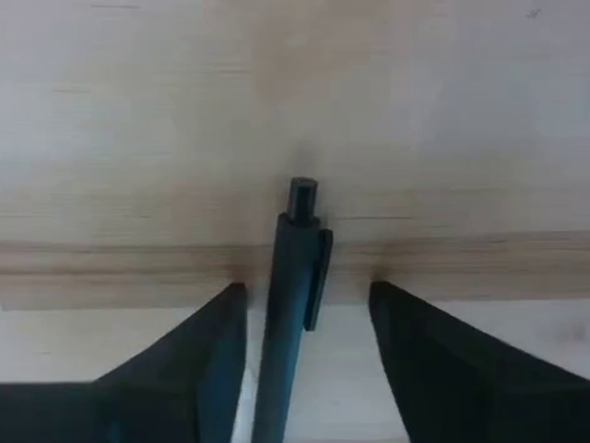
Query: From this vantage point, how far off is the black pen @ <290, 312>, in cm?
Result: 9.5 centimetres
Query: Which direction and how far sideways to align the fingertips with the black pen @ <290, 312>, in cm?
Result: left 0.6 centimetres
